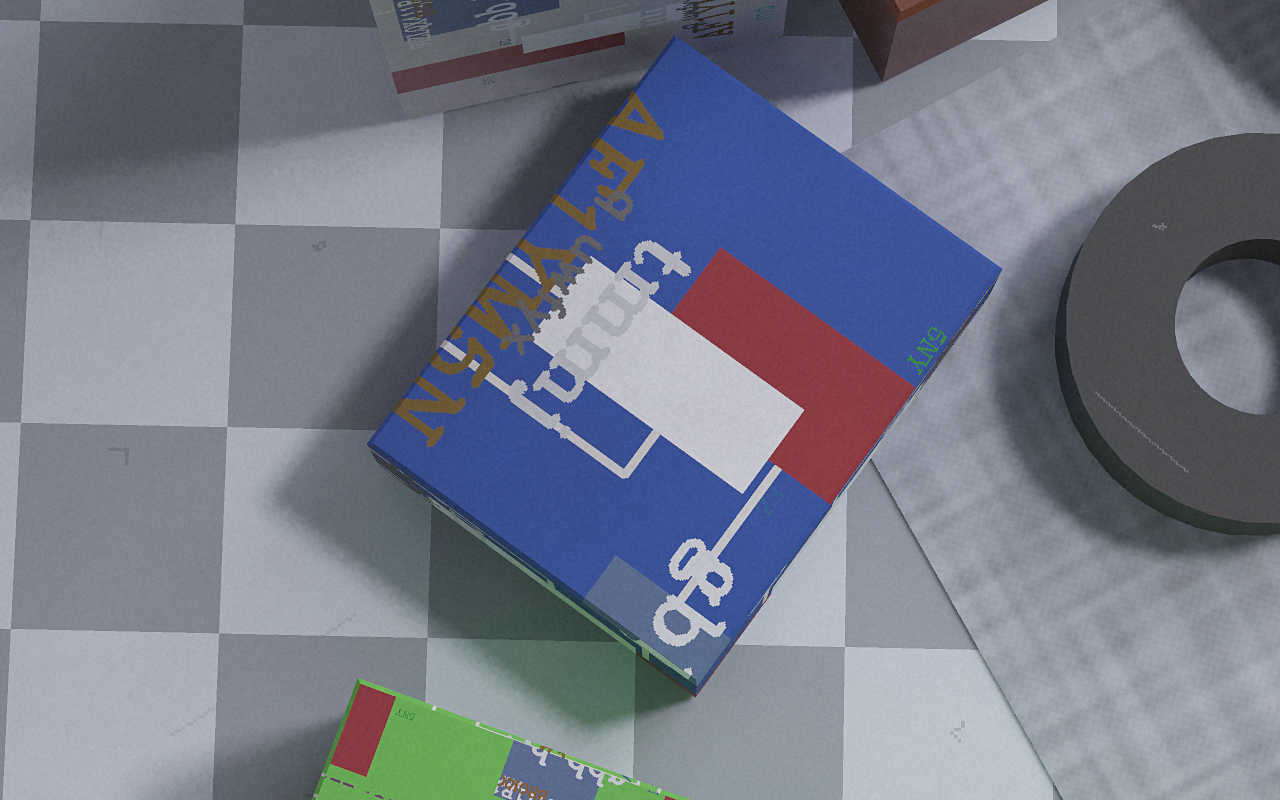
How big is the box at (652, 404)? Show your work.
Physical size ≈ 9.3 cm
Endpoints: (528, 574), (837, 152)
Apparent size = sqrt((837 - 528)^2 + (574 - 152)^2) = 523 px
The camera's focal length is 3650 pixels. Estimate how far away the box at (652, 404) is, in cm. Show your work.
Distance = focal length * physical size / apparent size = 3650 * 9.3 / 523 = 64.9 cm
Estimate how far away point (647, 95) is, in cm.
64.9
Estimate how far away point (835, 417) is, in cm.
64.0
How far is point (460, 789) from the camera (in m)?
0.603
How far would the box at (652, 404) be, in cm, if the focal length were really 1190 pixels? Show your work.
Distance = focal length * physical size / apparent size = 1190 * 9.3 / 523 = 21.2 cm
